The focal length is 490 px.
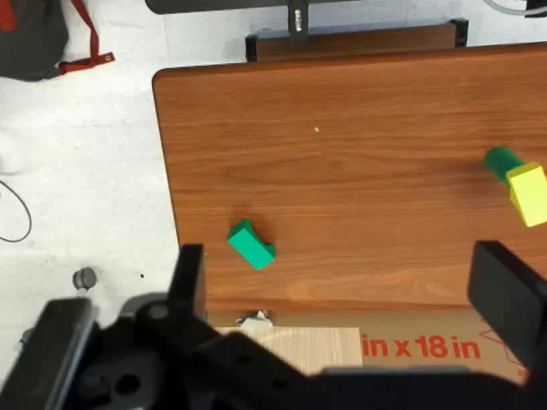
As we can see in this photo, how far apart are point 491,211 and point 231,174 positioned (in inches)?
13.11

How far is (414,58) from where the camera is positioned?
1.849ft

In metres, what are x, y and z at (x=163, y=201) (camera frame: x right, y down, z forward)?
(-0.374, -0.012, 1.660)

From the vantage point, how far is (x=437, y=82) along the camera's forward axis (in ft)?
1.862

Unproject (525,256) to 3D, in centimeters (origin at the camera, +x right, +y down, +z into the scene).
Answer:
(33.3, 6.8, 66.0)

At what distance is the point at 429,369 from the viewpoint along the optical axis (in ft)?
0.326

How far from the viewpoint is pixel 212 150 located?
0.624 m

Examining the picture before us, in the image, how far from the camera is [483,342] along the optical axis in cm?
71.0

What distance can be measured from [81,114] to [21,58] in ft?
0.934

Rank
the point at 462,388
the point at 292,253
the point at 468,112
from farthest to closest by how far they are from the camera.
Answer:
1. the point at 292,253
2. the point at 468,112
3. the point at 462,388

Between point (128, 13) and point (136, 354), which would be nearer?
point (136, 354)

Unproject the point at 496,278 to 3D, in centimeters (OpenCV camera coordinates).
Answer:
(6.6, 2.2, 14.7)

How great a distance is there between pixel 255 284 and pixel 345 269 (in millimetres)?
132

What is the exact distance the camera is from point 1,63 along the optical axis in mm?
1284

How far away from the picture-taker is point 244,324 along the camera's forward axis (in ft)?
2.391

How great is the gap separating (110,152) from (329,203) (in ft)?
3.742

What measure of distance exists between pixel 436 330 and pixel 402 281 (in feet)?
0.328

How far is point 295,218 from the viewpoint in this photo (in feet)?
2.158

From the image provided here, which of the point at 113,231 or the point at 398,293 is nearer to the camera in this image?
the point at 398,293

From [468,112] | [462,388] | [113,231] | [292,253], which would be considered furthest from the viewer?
[113,231]

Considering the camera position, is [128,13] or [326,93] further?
[128,13]

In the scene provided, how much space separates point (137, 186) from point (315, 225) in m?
1.112

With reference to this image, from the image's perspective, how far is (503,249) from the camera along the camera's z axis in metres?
0.152
